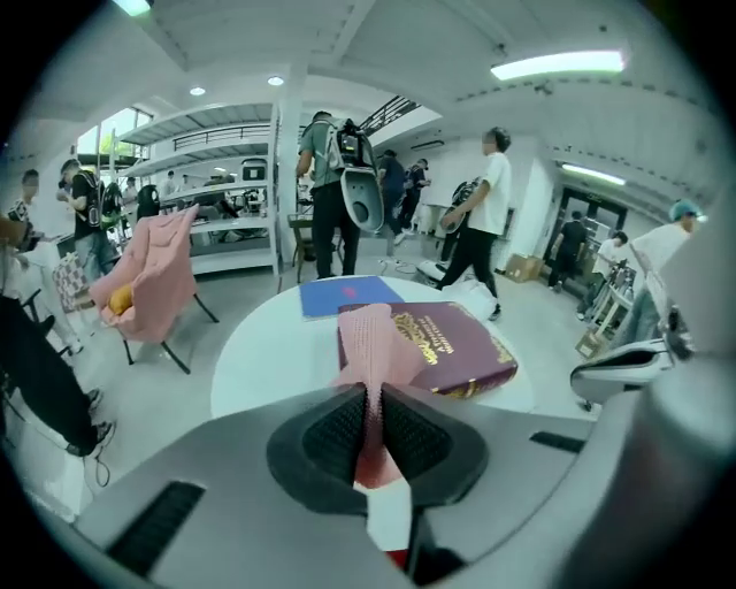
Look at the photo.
estimated depth of point x=523, y=297 (meters) ... 2.20
range offset point x=208, y=289 behind point x=443, y=343 (meters) ... 1.25
point x=246, y=173 compared to point x=367, y=268, nearer ... point x=246, y=173
